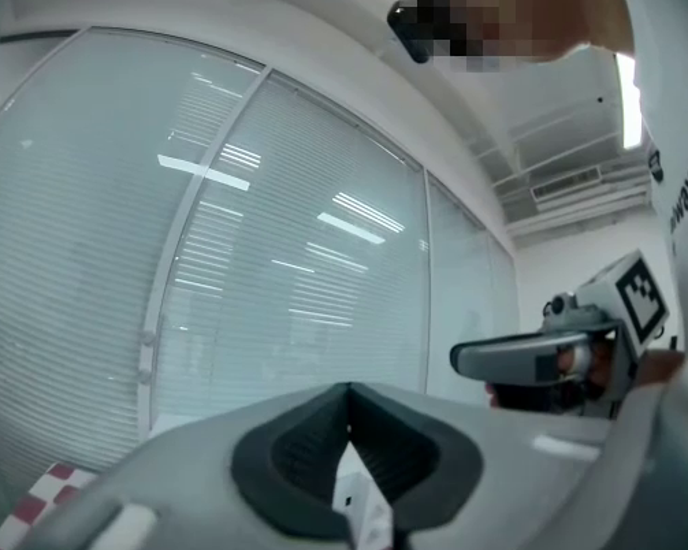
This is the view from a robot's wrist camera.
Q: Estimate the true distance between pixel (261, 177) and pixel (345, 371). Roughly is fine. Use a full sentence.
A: The straight-line distance between pixel (261, 177) and pixel (345, 371) is 78 centimetres.
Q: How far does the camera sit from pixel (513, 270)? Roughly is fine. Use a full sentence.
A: The image puts pixel (513, 270) at a depth of 250 centimetres.
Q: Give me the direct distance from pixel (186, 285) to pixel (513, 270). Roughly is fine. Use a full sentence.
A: A string stretched from pixel (186, 285) to pixel (513, 270) would measure 350 centimetres.
